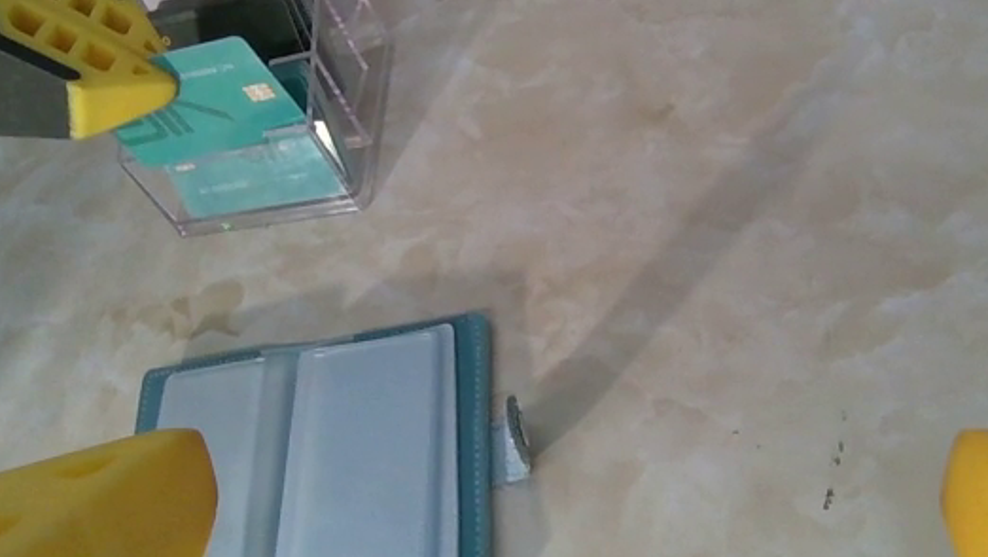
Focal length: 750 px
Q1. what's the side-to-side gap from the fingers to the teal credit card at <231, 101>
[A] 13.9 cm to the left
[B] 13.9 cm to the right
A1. [A] 13.9 cm to the left

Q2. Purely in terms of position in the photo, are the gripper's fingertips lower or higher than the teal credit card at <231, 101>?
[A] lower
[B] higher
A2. [A] lower

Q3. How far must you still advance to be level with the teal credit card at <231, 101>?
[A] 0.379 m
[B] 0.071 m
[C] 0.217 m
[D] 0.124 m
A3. [C] 0.217 m

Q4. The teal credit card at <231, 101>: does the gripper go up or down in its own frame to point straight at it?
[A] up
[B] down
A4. [B] down

